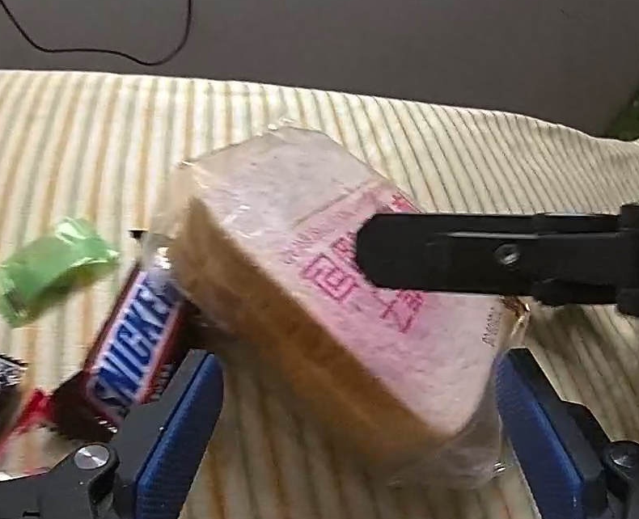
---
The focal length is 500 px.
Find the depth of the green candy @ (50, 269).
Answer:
15.1 cm
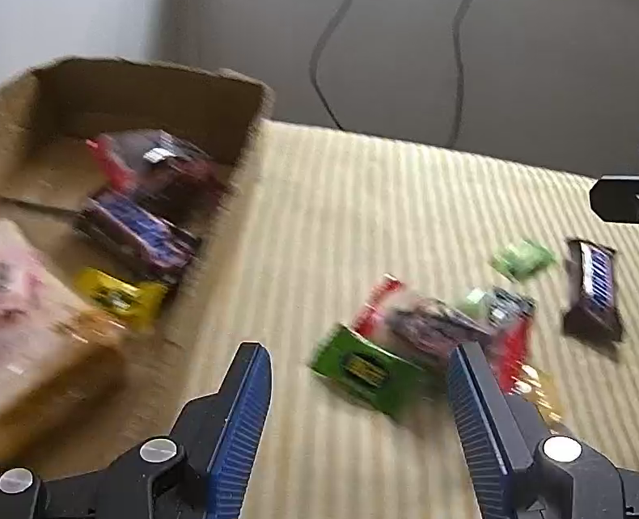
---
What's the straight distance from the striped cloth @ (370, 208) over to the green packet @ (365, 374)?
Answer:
12.8 cm
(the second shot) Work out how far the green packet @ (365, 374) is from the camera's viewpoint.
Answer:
21.3 cm
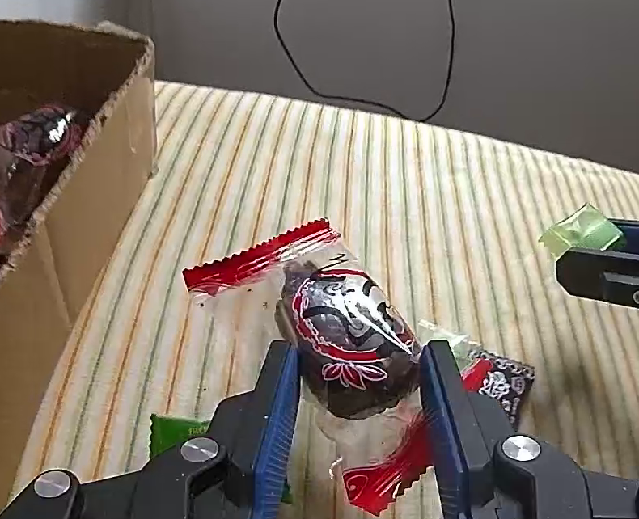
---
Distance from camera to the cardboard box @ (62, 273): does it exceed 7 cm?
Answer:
yes
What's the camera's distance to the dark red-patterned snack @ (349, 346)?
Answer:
12.1 cm
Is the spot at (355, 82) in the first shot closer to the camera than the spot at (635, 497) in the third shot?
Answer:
no
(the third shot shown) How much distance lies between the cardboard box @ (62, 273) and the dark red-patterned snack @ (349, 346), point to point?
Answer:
9.1 cm
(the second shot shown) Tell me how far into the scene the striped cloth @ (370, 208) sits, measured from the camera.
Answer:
31.0 cm
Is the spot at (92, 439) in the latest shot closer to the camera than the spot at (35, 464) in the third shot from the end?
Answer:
no
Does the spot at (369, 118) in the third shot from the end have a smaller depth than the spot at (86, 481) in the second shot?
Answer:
no
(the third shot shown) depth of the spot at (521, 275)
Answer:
21.5 cm
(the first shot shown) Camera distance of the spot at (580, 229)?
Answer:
8.3 cm
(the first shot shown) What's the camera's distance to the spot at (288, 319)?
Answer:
12.4 cm
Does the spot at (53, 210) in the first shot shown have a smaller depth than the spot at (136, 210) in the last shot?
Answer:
yes
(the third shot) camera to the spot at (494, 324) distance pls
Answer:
19.5 cm
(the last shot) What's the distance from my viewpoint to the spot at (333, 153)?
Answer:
24.8 cm
